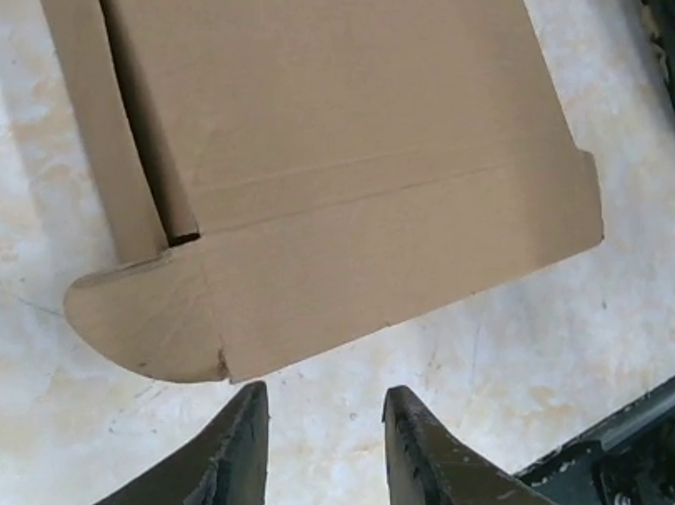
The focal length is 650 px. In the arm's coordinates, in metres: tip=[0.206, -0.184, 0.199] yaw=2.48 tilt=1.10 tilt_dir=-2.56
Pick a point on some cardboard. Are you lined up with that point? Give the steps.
Cardboard: pixel (360, 155)
Where the gripper would land, going straight down: (123, 405)
Offset right in the picture: about 0.079 m
Offset up in the picture: about 0.111 m
Picture right, in the arm's axes = (cos(yaw), sin(yaw)) = (cos(2.48), sin(2.48)) = (-0.789, 0.614)
Picture up, in the arm's axes = (-sin(yaw), cos(yaw)) = (-0.614, -0.789)
Move = offset right * picture right + offset up * picture up = 0.079 * (-0.789, 0.614) + 0.111 * (-0.614, -0.789) = (-0.130, -0.039) m
Goal = tip + move = (0.206, -0.184) + (-0.130, -0.039) = (0.076, -0.223) m
Distance to move = sqrt((-0.130)^2 + (-0.039)^2) = 0.136 m
Lined up (within 0.02 m)? 0.136 >= 0.02, so no
